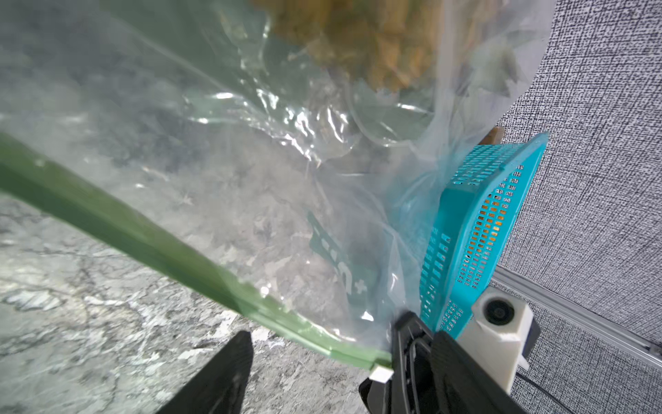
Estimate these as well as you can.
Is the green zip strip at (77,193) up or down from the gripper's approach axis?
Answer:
up
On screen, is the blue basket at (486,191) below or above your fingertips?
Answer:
above
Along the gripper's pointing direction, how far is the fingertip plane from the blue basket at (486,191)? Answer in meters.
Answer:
0.112
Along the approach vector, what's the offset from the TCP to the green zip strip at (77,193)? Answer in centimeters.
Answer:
3.1
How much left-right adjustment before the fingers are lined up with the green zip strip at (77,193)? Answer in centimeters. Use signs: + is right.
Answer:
-11.4
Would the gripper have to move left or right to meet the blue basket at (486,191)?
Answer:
right
